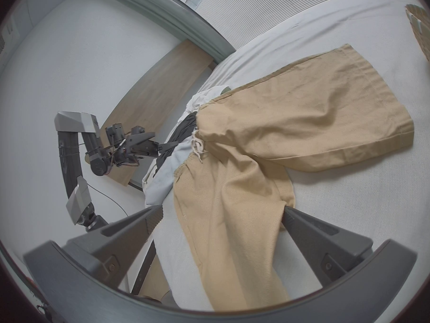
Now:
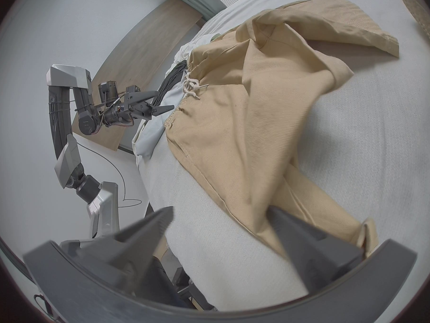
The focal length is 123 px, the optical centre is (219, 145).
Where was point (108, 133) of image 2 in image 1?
[119, 171]
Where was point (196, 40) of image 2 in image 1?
[207, 91]
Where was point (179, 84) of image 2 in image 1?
[189, 139]
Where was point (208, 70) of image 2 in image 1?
[216, 138]
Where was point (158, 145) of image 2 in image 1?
[167, 199]
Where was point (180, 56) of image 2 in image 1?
[192, 105]
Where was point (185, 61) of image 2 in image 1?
[195, 113]
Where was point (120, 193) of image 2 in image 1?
hidden
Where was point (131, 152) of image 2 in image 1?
[140, 189]
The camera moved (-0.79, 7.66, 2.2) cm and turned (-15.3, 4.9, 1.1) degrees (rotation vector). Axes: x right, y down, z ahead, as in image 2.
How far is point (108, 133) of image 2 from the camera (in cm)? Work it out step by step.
Match in image 1: (119, 171)
Lens distortion: too large to triangulate
Estimated depth ≈ 68.2 cm
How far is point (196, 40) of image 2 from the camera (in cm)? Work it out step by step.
Match in image 1: (207, 91)
Lens distortion: too large to triangulate
Estimated depth ≈ 45.2 cm
